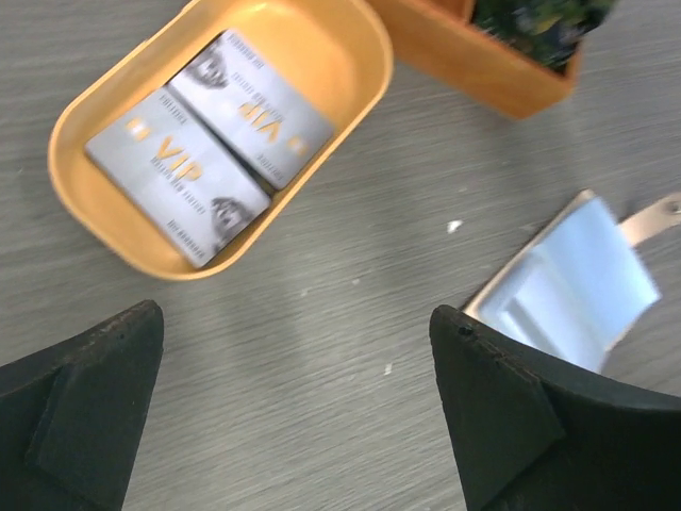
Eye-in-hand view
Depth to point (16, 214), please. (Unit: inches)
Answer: Roughly 8.5 inches.
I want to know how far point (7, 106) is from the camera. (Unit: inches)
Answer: Roughly 8.6 inches.
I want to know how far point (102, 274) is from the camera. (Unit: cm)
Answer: Somewhere near 22.9 centimeters.
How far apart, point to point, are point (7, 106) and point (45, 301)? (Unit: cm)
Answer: The distance is about 10.1 centimeters.
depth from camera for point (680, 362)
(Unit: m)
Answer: I'd say 0.386 meters.
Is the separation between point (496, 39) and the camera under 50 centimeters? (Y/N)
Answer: Y
